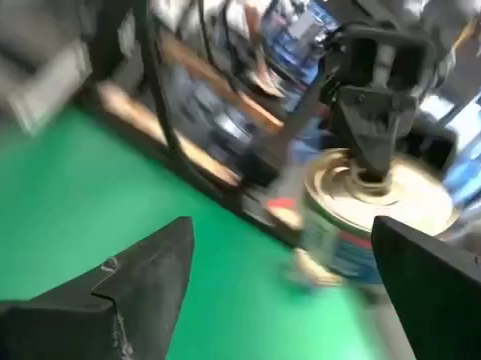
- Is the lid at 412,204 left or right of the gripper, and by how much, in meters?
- Right: 0.085m.
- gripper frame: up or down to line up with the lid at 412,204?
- Down.
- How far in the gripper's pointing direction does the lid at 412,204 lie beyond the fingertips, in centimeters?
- 9.0cm.
